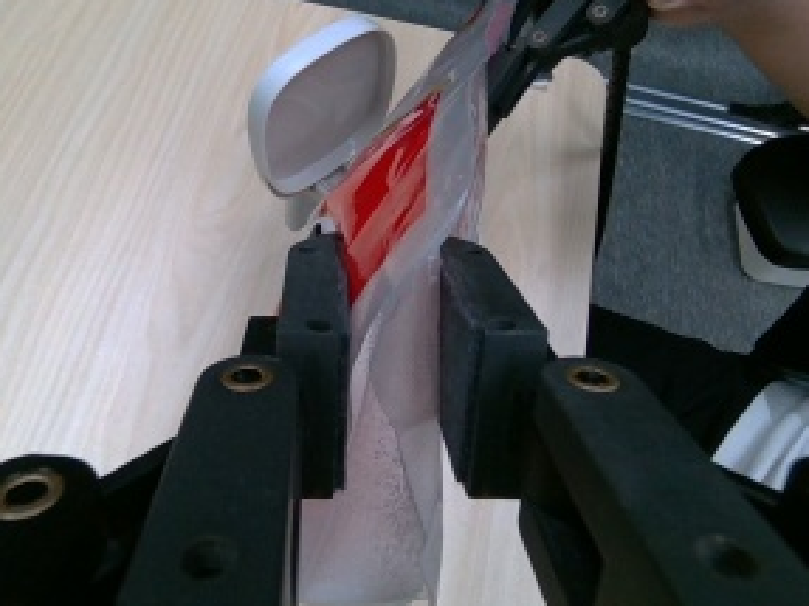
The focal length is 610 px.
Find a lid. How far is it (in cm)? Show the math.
Location: (322, 105)
Edge pixels: (260, 169), (382, 32)
Span in the image = √((382 − 260)² + (169 − 32)²) = 183 px
True span ≈ 7.6 cm
Depth = focal length × true span ÷ span in the image = 610 × 7.6 ÷ 183 = 25.3 cm
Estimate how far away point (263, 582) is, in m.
0.050
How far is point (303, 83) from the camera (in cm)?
24.7
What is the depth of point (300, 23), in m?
0.486
